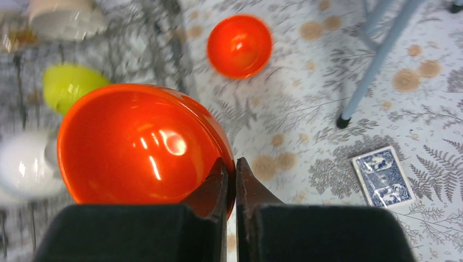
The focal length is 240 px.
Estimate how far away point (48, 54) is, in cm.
52.5
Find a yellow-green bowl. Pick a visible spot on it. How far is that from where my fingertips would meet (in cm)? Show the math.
Where the fingertips would meet: pixel (232, 162), depth: about 14.9 cm
Yellow-green bowl: pixel (71, 80), depth: about 37.7 cm
Forward = object depth - fingertip depth = 37.7 - 14.9 = 22.8 cm
Right of the fingertips: about -26.1 cm
Down from the fingertips: about -10.4 cm
Distance = sqrt(forward^2 + right^2 + down^2) = sqrt(22.8^2 + (-26.1)^2 + (-10.4)^2) = 36.2 cm
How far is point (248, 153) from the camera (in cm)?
42.5
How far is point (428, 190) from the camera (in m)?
0.366
